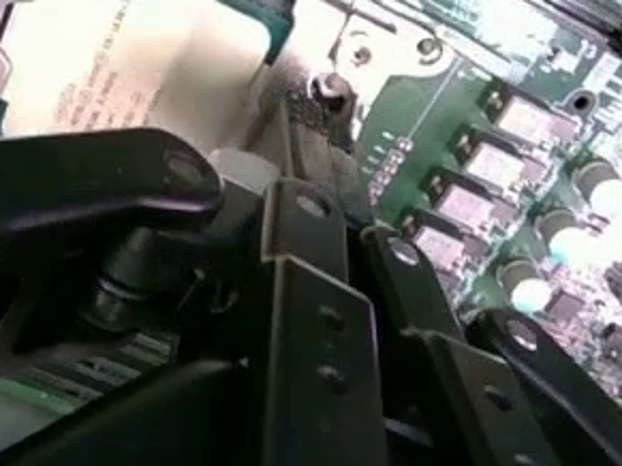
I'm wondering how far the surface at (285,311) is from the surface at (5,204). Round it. 0.03 m
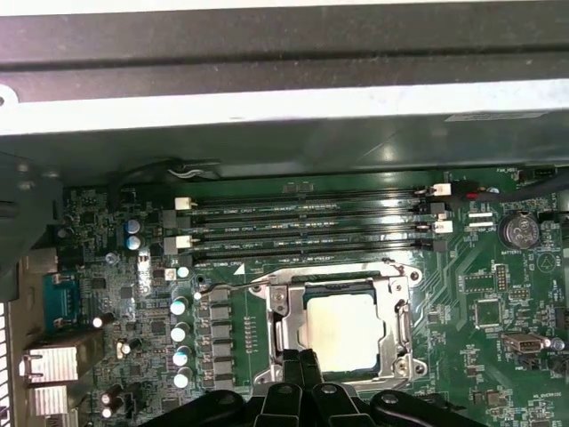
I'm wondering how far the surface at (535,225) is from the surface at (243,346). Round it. 0.19 m
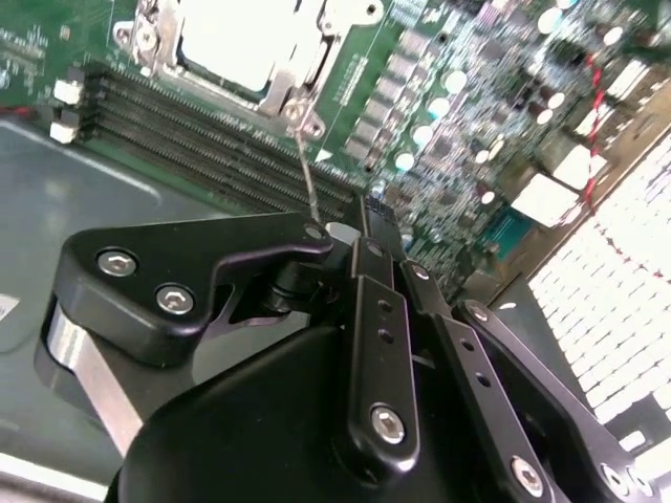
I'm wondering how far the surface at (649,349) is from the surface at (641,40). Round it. 0.12 m
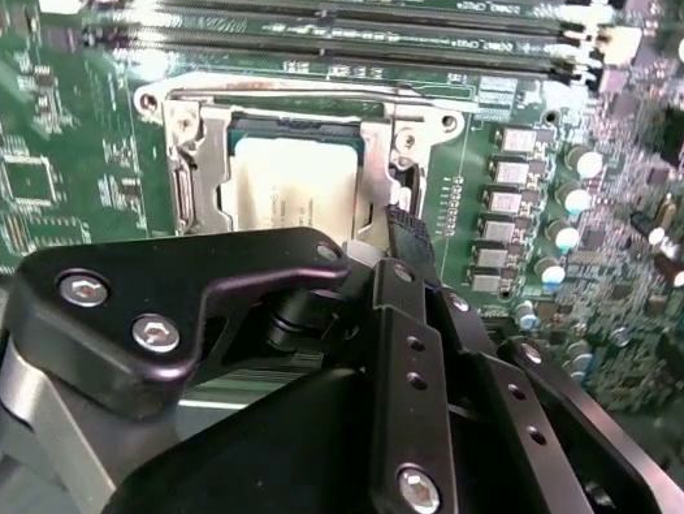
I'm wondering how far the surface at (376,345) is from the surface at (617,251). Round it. 0.13 m
